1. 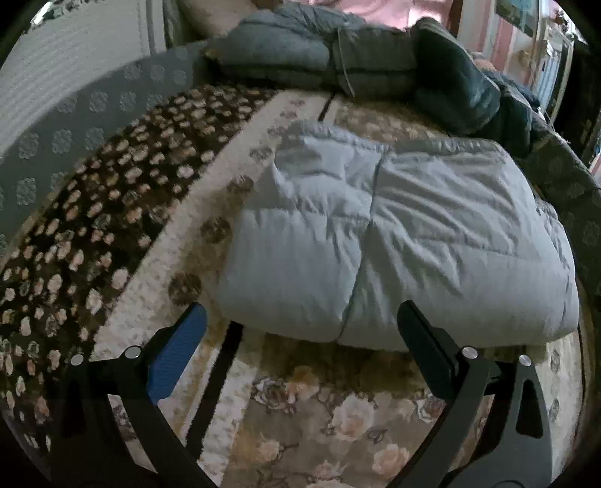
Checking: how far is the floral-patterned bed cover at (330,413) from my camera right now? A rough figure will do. About 18 cm from the camera.
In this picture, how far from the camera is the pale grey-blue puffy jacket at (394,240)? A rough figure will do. It's roughly 18 cm from the lens.
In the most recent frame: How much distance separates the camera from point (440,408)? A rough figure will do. 17 cm or so.
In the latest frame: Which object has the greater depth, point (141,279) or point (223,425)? Point (141,279) sits farther back.
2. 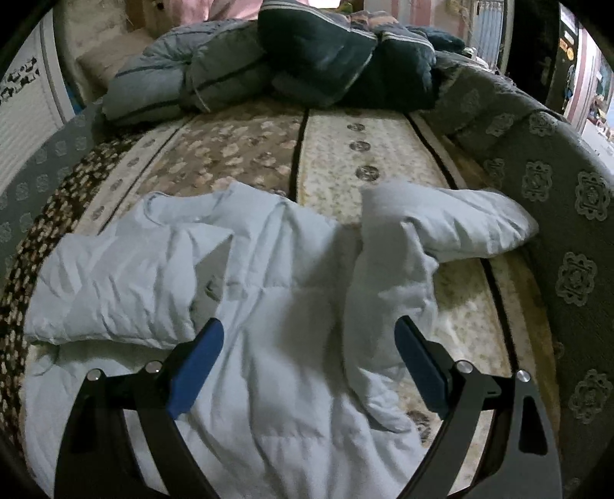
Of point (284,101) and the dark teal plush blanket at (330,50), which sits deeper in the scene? Point (284,101), by depth.
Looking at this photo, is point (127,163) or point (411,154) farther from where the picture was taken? It's point (127,163).
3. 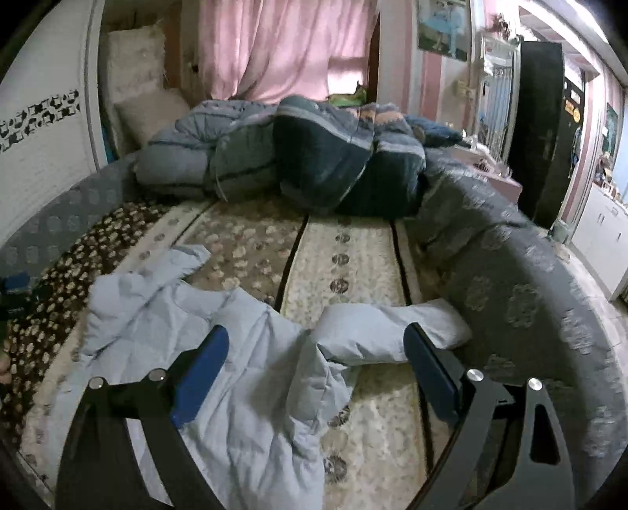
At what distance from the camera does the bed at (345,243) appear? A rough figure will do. The depth is 74 cm.
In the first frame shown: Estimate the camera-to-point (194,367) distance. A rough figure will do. Roughly 21 cm.
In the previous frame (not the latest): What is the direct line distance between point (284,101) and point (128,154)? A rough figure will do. Around 56 cm.
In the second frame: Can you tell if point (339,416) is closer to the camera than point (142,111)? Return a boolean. True
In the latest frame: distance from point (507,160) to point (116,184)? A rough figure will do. approx 286 cm
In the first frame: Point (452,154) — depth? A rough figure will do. The camera is 23 cm from point (452,154).
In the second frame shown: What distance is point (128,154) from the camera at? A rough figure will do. Approximately 58 cm.
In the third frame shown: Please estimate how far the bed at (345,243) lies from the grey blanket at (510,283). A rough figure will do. Looks like 49 cm.
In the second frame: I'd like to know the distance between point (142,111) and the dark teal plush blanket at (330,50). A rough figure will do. Approximately 74 cm.
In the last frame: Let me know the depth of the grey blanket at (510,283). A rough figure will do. I'd estimate 33 cm.
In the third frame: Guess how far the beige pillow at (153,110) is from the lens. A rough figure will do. The depth is 121 cm.
